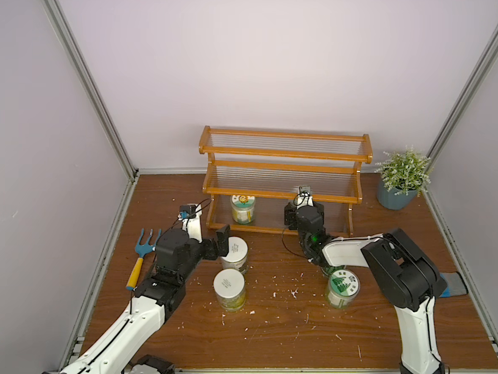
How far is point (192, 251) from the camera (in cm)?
70.4
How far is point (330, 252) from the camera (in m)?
0.736
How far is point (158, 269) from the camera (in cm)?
62.8
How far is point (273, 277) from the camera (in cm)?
94.8
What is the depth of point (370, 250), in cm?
57.2
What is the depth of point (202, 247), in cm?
73.2
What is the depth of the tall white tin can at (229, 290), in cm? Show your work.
Opposite edges: (229, 268), (229, 311)
Real size ≈ 12.0 cm
Size in pixels = 311 - 268 = 43 px
Focal length ≈ 310 px
Distance from the camera = focal length × real size / size in pixels = 310 × 12.0 / 43 = 86.5 cm
